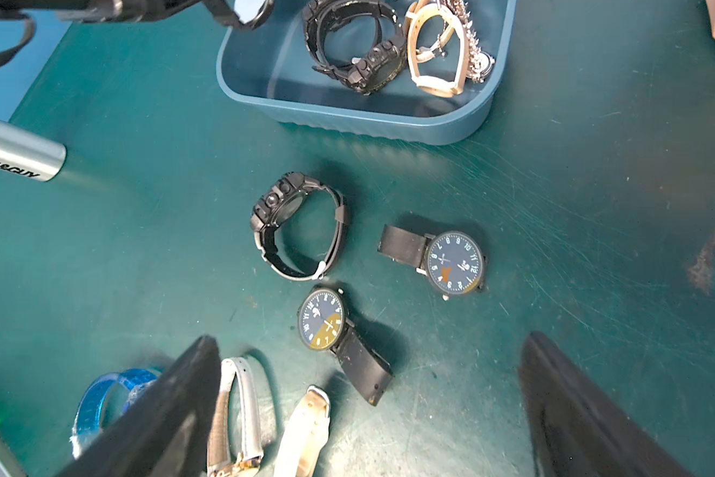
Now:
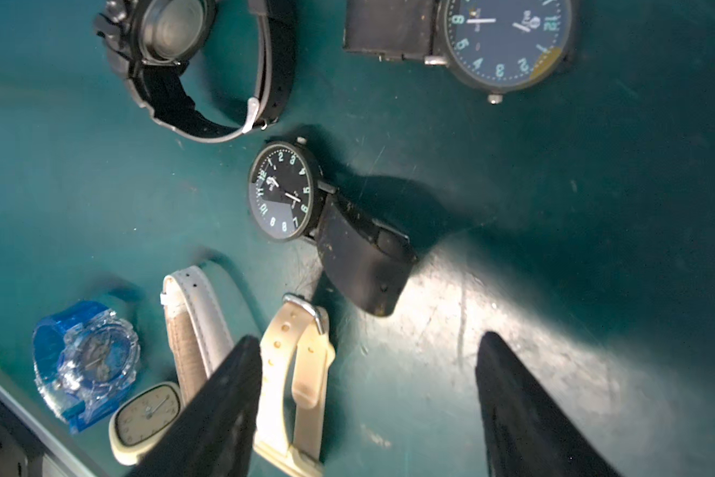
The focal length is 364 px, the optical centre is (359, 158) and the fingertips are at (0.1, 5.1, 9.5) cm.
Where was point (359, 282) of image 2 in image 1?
[364, 381]
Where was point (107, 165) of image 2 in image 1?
[190, 269]
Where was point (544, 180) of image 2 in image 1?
[464, 346]
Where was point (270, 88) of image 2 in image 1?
[333, 259]
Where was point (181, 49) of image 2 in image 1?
[283, 219]
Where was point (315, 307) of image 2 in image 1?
[328, 397]
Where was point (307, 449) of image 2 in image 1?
out of view
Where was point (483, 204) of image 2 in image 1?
[432, 353]
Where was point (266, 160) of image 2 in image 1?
[315, 297]
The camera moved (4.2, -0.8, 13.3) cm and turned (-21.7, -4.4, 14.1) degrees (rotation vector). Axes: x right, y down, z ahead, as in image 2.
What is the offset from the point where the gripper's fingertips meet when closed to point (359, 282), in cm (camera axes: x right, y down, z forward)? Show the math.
Match in image 1: (364, 381)
Lens distortion: small, but non-square pixels can throw off triangulation
Depth by eye ~ 12.2 cm
Right of the camera ~ 0.0 cm
Down from the camera ~ 3.9 cm
Offset = (right, down, depth) - fingertips = (0.0, 3.9, 12.2) - (0.1, 5.1, 9.5) = (-0.1, -1.2, 2.7) cm
Between the fingers? no
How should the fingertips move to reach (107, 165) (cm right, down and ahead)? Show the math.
Match in image 1: (190, 269)
Lens distortion: small
Without the rotation = (190, 269) rotated by (21.7, 4.4, -14.1) degrees = (244, 159)
Disparity in x = 244 - 107 = 137 px
Pixels from centre = 244 - 359 = -115 px
Depth = (focal length * move right - pixels from centre * move ahead) / disparity = (364 * 4.2 - (-115) * 13.3) / 137 = (1528.8 - (-1529.5)) / 137 = 3058.3 / 137 = 22.3 cm
Right of the camera = (x - centre x) * depth / focal length = (107 - 359) * 22.3 / 364 = -15.4 cm
Down from the camera = (y - centre y) * depth / focal length = (165 - 158) * 22.3 / 364 = 0.4 cm
Offset = (right, down, depth) - fingertips = (-15.4, 0.4, 22.3) - (0.1, 5.1, 9.5) = (-15.5, -4.7, 12.8) cm
Between the fingers? no
